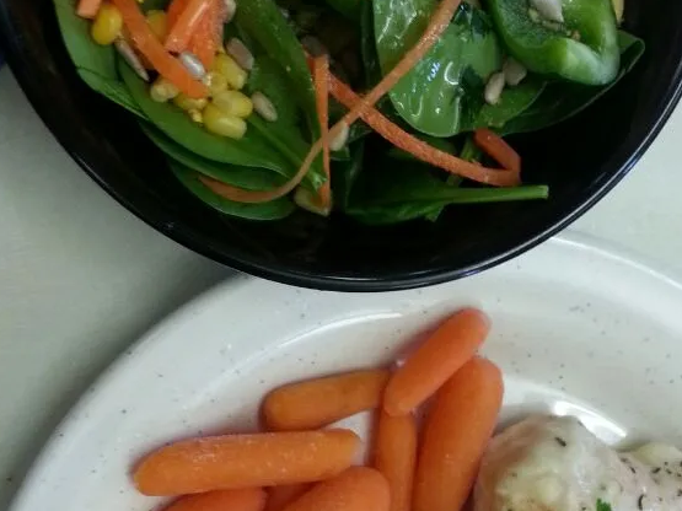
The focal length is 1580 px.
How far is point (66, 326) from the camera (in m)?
0.374
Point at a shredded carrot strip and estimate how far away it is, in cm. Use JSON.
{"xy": [428, 35], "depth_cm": 32.6}
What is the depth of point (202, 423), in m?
0.381
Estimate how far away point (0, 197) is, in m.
0.368
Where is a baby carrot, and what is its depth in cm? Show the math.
Pixel: (246, 461)
Edge pixels: (133, 475), (359, 448)
Size in pixels = √((359 − 133)² + (475 − 448)²) = 228 px
True size ≈ 5.4 cm
Distance from the camera = focal length × true size / size in pixels = 1580 × 5.4 / 228 = 37.4 cm
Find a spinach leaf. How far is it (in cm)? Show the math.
Pixel: (199, 135)
Edge pixels: (119, 70), (288, 177)
Size in pixels = √((288 − 119)² + (177 − 70)²) = 200 px
True size ≈ 4.2 cm
Distance from the camera = focal length × true size / size in pixels = 1580 × 4.2 / 200 = 33.2 cm
